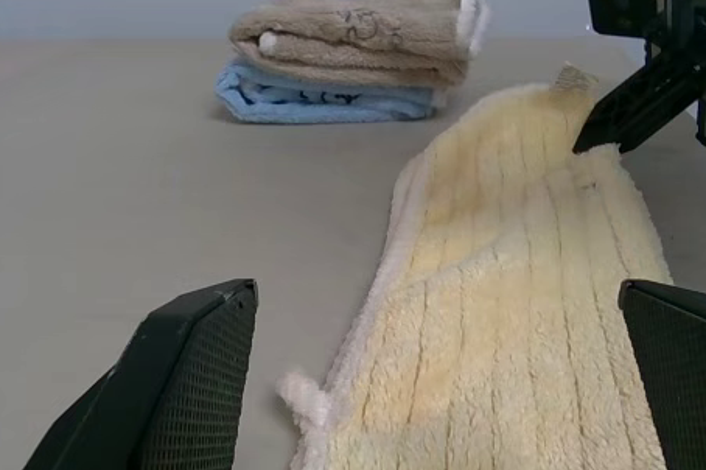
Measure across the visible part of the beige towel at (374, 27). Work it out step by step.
Real span ~ 15.4 cm
Endpoints: (232, 27), (484, 27)
Span in pixels = 484 - 232 = 252 px
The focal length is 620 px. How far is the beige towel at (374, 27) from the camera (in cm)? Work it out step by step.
Distance = focal length * real span / span in pixels = 620 * 15.4 / 252 = 37.9 cm
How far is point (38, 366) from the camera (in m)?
0.21
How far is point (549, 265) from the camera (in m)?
0.24
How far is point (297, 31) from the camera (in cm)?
36.8
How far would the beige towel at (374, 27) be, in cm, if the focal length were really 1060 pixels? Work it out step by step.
Distance = focal length * real span / span in pixels = 1060 * 15.4 / 252 = 64.8 cm
